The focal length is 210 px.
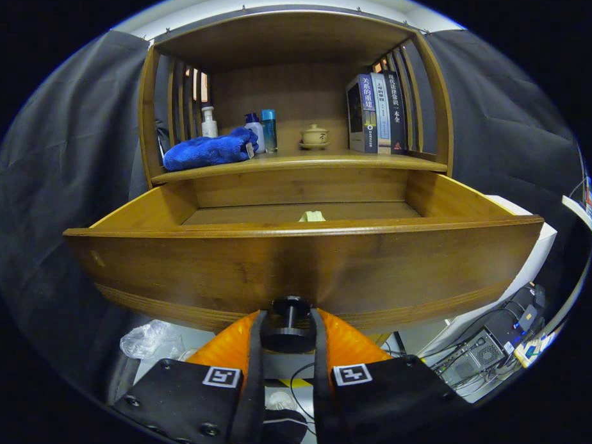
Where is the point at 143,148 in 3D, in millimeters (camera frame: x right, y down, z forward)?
(-275, -157, 284)

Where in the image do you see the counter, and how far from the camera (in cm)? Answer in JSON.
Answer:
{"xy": [322, 161], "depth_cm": 31.4}

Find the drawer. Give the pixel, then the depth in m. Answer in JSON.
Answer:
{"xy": [303, 260], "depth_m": 0.131}

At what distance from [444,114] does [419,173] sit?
160mm

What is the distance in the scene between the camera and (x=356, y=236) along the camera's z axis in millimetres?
123

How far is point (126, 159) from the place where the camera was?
0.69 meters

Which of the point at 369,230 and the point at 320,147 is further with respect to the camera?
the point at 320,147

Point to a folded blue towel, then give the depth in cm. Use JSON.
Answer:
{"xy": [208, 150], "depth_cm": 34.0}

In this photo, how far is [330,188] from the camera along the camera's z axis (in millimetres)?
443

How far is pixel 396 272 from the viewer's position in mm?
134

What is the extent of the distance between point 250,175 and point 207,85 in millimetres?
446

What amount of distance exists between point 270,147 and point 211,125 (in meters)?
0.19

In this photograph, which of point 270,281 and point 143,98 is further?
point 143,98

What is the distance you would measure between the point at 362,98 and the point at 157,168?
1.589 ft

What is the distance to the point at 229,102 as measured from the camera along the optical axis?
1.849ft

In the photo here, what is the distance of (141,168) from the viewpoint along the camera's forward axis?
2.518 feet

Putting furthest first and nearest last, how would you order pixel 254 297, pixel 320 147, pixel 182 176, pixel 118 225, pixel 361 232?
pixel 320 147 → pixel 182 176 → pixel 118 225 → pixel 254 297 → pixel 361 232

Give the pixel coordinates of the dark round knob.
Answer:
(287, 325)

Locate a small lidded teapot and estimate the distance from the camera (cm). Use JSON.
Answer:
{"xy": [315, 136], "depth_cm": 53.7}

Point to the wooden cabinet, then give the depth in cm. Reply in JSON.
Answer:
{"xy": [296, 183], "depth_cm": 43.9}

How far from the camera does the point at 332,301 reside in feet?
0.48

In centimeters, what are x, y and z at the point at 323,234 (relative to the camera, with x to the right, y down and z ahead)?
(1.6, 0.9, 12.3)

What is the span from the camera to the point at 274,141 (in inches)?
22.15
